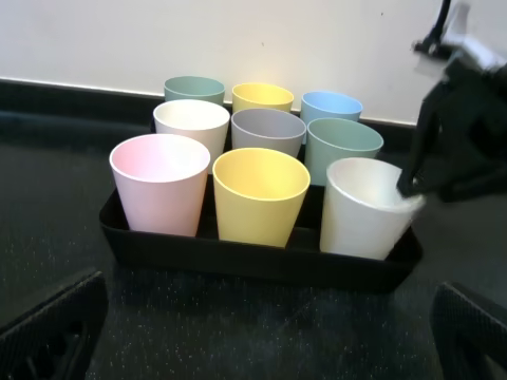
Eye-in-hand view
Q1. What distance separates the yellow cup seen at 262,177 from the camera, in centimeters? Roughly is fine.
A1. About 31 cm.

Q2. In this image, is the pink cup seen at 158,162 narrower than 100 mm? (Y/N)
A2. Y

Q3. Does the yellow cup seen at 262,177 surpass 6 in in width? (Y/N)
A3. N

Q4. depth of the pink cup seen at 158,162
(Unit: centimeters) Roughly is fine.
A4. Close to 30 cm.

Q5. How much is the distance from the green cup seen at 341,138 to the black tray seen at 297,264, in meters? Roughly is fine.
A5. approx 0.18 m

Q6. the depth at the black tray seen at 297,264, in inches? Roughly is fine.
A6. About 11 in from the camera.

